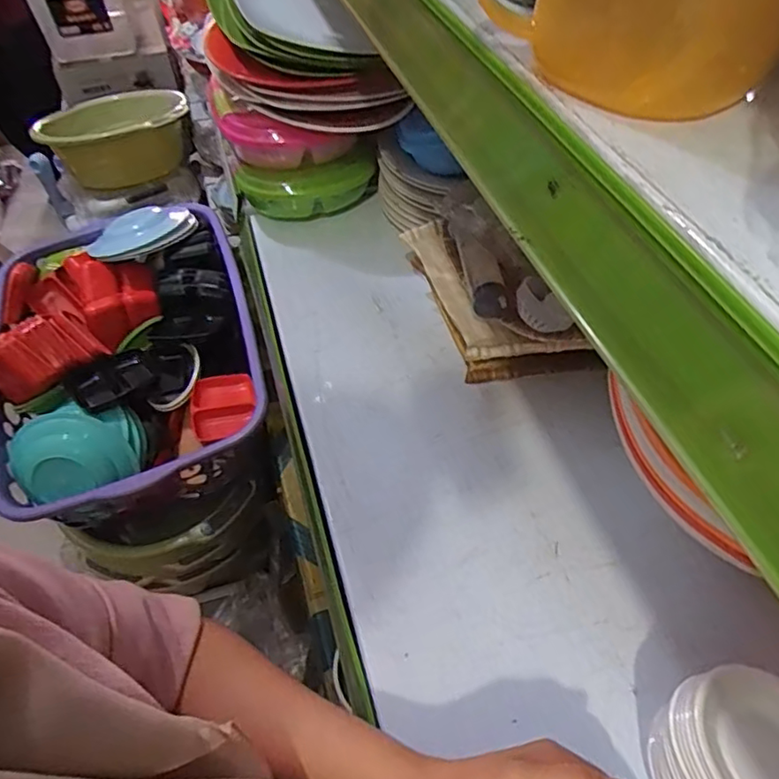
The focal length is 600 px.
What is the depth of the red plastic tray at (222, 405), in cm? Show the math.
Opposite edges: (220, 375), (220, 440)
True span ≈ 8.0 cm
Apparent span = 440 − 375 = 65 px
Distance = focal length × true span ÷ apparent span = 600 × 8.0 ÷ 65 = 73.8 cm
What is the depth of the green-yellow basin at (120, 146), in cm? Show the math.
Opposite edges: (31, 137), (188, 105)
True span ≈ 28.9 cm
Apparent span = √((188 − 31)² + (137 − 105)²) = 160 px
Distance = focal length × true span ÷ apparent span = 600 × 28.9 ÷ 160 = 108.4 cm
